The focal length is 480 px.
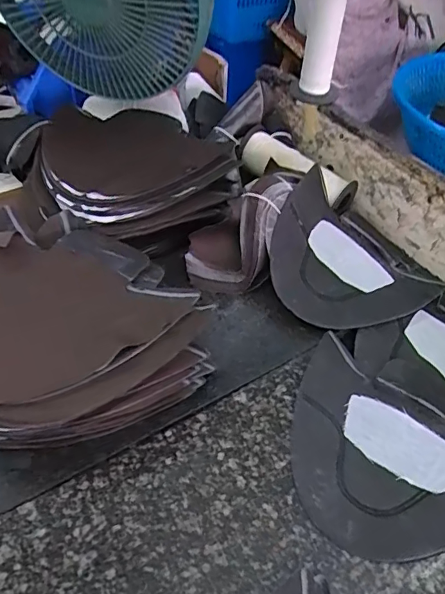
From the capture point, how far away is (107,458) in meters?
0.36

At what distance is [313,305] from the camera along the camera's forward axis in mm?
463

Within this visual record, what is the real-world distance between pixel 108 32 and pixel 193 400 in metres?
0.42

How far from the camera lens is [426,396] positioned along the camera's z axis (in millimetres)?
409

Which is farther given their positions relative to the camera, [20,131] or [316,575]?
[20,131]

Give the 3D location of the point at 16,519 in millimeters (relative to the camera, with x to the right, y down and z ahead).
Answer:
(-140, 151, 322)

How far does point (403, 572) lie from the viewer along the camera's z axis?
0.987 ft

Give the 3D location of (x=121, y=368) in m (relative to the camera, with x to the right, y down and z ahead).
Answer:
(-0.074, 0.053, 0.355)

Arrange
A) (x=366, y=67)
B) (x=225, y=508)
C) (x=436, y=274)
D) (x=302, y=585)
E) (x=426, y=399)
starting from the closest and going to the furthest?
(x=302, y=585)
(x=225, y=508)
(x=426, y=399)
(x=436, y=274)
(x=366, y=67)

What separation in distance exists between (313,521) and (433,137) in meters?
1.31

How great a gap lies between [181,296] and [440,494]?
25.3cm

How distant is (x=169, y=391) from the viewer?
0.37m

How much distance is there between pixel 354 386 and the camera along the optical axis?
0.40 metres

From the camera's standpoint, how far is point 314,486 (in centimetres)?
33.8

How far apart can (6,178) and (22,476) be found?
0.44 meters

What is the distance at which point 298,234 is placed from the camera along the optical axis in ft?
1.63

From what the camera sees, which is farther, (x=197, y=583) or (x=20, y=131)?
(x=20, y=131)

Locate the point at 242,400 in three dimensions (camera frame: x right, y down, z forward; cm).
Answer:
(1.7, 8.7, 39.6)

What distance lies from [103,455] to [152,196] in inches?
9.72

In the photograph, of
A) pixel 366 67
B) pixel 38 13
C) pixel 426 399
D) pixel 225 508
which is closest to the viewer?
pixel 225 508

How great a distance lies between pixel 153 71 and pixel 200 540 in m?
0.54

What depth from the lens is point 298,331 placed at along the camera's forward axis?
45.2 cm

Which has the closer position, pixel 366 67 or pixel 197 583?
pixel 197 583
